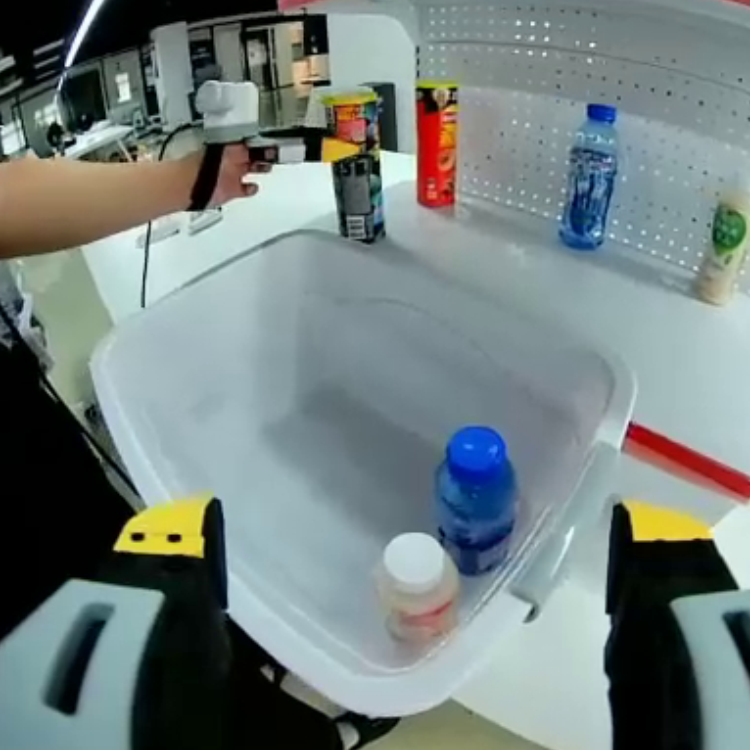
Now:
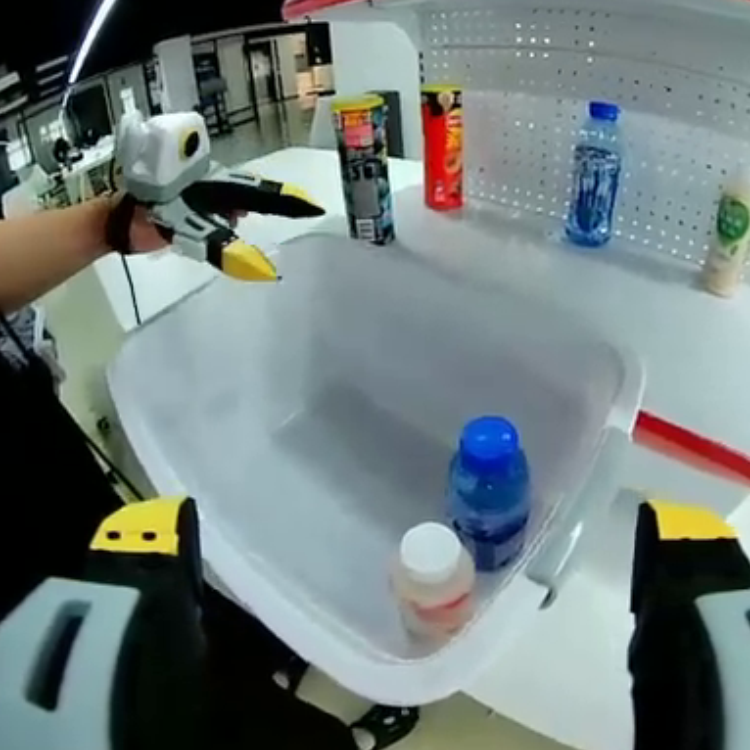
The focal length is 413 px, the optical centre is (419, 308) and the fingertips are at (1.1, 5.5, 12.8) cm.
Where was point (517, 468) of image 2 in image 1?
[504, 479]
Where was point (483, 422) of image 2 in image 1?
[471, 432]
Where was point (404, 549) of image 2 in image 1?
[388, 559]
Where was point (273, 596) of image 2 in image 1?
[253, 601]
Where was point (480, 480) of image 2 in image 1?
[466, 489]
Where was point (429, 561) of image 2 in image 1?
[414, 572]
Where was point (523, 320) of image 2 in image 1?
[514, 327]
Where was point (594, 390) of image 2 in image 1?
[584, 401]
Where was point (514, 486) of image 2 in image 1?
[499, 496]
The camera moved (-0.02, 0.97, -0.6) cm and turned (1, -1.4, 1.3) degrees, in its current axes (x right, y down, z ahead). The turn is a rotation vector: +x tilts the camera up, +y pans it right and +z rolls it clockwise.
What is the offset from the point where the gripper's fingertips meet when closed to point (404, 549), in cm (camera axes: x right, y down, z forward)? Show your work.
Match in image 1: (388, 559)
Lens distortion: too large to triangulate
Depth ≈ 22.9 cm
Right of the camera ≈ -1.0 cm
Down from the camera ≈ 15.2 cm
From the fingertips = (right, down, depth) − fingertips = (-1.0, 15.2, 22.9) − (1.1, 5.5, 12.8) = (-2.1, 9.7, 10.1) cm
If I closed now, would that point be between the fingertips? no
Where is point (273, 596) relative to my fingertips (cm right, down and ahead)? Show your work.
Match in image 1: (253, 601)
Lens distortion: too large to triangulate
Depth ≈ 15.8 cm
Right of the camera ≈ -7.2 cm
Down from the camera ≈ 14.2 cm
From the fingertips = (right, down, depth) − fingertips = (-7.2, 14.2, 15.8) − (1.1, 5.5, 12.8) = (-8.3, 8.7, 3.0) cm
If I closed now, would that point be between the fingertips? no
